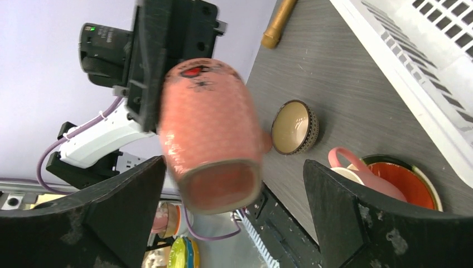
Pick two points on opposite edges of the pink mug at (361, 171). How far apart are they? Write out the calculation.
True span: about 11.0 cm
Opposite edges: (328, 153), (404, 195)
Span in pixels = sqrt((404 - 328)^2 + (195 - 153)^2) = 87 px
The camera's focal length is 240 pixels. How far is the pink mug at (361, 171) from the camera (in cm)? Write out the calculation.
Depth = focal length * true span / span in pixels = 240 * 11.0 / 87 = 30.3 cm
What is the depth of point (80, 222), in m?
0.070
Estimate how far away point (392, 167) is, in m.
0.331
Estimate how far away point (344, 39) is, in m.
0.479
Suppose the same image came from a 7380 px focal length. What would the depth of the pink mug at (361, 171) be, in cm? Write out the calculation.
Depth = focal length * true span / span in pixels = 7380 * 11.0 / 87 = 933.1 cm
